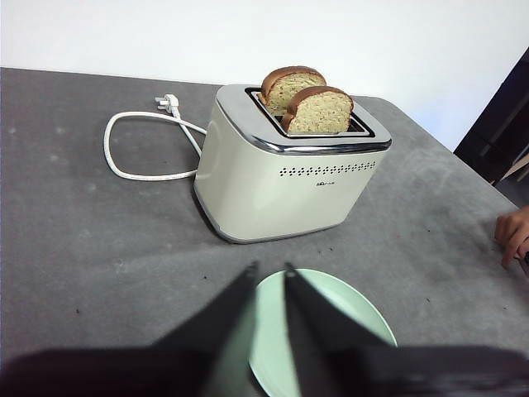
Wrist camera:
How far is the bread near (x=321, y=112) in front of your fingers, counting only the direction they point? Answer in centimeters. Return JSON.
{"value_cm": 37.3}
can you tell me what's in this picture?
it's a dark tabletop seen from a gripper's camera, with a kitchen appliance holding two slices of bread, its white cord and plug, and a round green plate nearby.
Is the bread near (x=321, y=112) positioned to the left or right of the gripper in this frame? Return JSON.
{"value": "right"}
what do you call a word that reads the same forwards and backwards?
a palindrome
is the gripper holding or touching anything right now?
nothing that i can see
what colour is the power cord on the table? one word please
white
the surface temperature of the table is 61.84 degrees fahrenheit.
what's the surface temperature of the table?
the table's surface temperature is 61.84 degrees fahrenheit.
